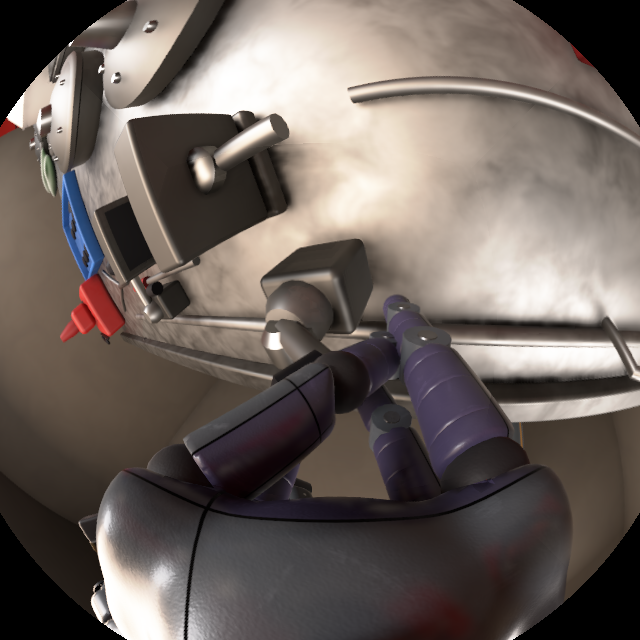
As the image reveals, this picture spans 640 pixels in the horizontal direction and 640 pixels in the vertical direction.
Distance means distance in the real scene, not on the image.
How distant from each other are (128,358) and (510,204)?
8.785ft

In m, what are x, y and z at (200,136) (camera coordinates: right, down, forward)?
(-0.093, -0.142, 0.116)

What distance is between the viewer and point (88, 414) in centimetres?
119.5

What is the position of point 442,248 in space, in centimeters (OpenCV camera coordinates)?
(10.9, -6.4, 17.4)

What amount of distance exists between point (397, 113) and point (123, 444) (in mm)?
2938

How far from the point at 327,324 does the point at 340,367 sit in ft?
0.296

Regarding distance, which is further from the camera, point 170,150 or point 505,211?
point 505,211

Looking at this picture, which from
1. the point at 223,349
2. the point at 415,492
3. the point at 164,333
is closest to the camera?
the point at 415,492

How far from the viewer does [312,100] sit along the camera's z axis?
12.9 centimetres

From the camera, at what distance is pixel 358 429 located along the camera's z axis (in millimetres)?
1687

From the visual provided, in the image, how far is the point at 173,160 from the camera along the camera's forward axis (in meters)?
0.103

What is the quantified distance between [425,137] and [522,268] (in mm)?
143

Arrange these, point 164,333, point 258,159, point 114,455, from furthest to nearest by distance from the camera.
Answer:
1. point 114,455
2. point 164,333
3. point 258,159

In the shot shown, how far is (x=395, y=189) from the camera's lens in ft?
0.524

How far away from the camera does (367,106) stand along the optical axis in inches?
4.73

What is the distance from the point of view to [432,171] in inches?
5.39

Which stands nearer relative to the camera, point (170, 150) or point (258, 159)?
point (170, 150)

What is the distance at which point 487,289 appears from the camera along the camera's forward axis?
0.571 ft

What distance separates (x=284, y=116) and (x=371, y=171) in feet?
0.326

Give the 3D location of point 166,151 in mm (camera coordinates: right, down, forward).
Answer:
(-104, -114, 96)

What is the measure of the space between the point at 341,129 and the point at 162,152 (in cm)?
14.1

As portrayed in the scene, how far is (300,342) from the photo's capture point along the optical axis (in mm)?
126
